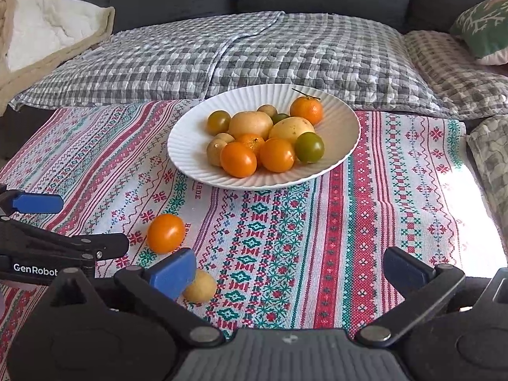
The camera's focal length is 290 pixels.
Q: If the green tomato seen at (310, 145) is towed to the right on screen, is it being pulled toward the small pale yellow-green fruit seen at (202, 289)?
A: No.
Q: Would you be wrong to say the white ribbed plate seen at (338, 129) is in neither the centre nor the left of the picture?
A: No.
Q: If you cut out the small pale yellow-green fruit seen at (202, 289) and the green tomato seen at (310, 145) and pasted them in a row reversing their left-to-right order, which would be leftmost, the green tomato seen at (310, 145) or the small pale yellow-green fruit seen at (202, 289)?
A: The green tomato.
